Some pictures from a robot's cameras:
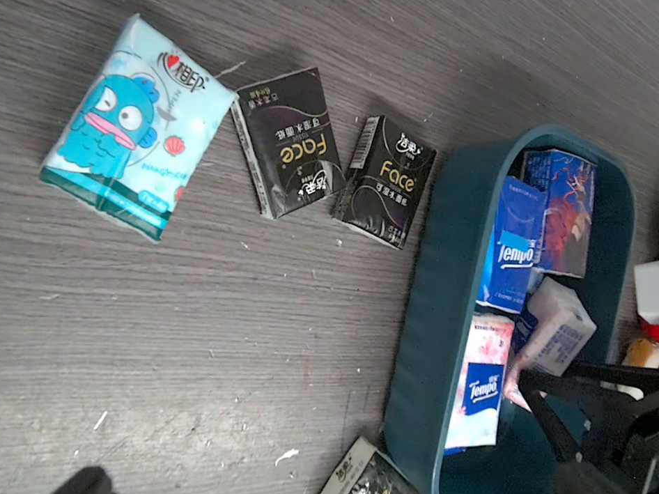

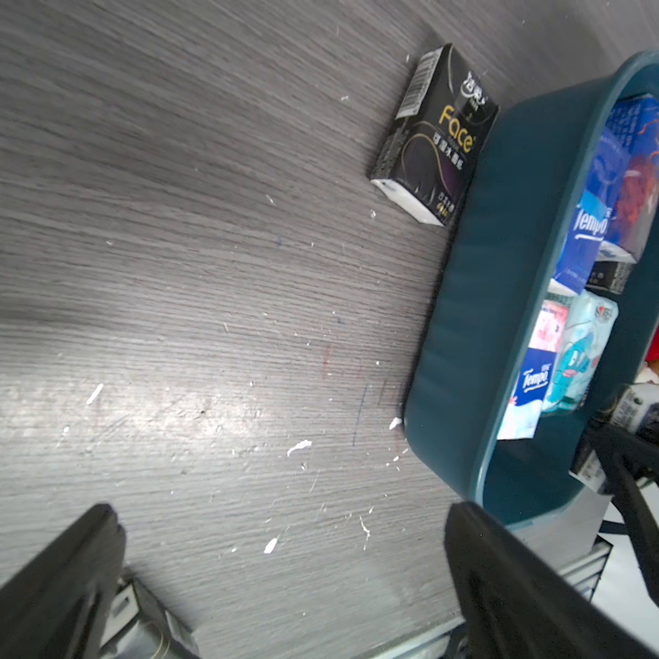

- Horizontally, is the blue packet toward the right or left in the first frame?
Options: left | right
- left
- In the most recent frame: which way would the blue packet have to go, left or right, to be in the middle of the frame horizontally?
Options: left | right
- left
